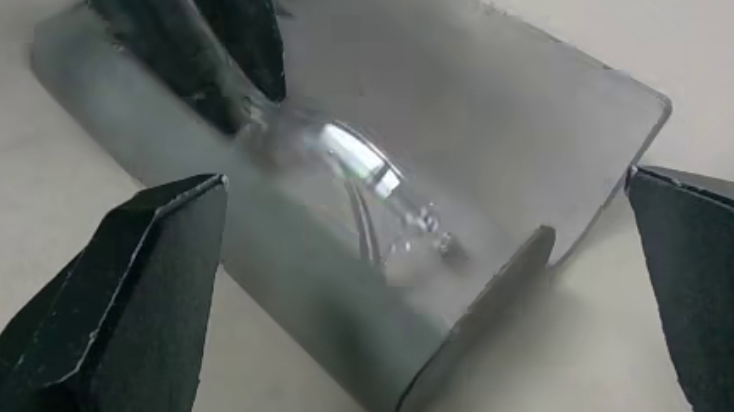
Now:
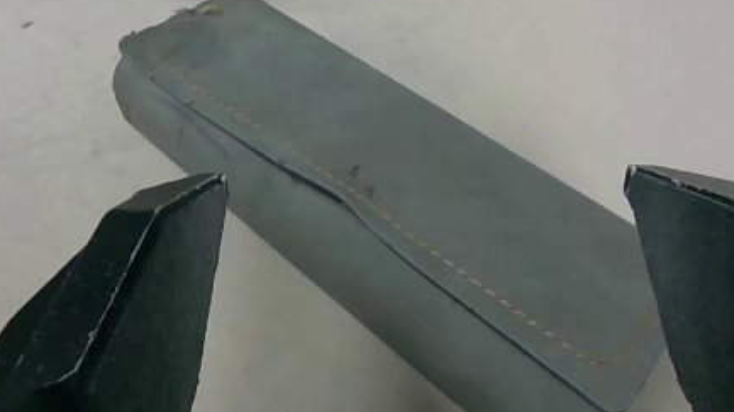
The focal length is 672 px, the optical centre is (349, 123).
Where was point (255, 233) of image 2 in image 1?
hidden
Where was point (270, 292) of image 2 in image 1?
hidden
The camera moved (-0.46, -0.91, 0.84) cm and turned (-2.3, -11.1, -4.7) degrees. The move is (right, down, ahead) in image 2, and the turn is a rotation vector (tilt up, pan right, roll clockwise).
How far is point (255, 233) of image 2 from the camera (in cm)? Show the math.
Same point in image 1: hidden, so can't triangulate
Depth by eye ≈ 15.2 cm
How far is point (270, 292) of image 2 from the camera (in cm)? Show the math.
Same point in image 1: hidden, so can't triangulate
Depth by eye ≈ 14.1 cm
